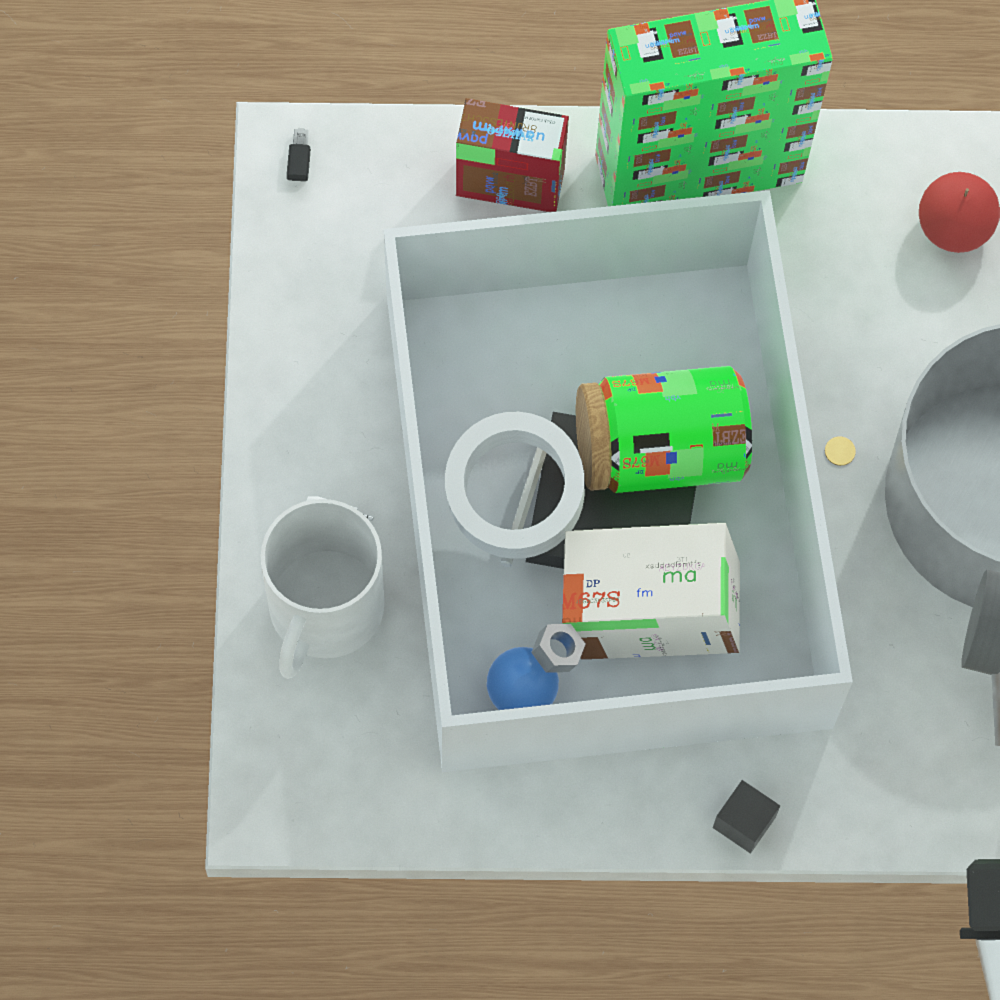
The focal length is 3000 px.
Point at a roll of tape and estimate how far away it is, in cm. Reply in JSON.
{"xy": [506, 434], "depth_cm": 226.3}
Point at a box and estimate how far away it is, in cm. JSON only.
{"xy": [711, 102], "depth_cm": 228.6}
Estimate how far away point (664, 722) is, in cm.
221.8
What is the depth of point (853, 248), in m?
2.434
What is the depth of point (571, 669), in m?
2.221
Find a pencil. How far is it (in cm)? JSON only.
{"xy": [527, 496], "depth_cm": 231.0}
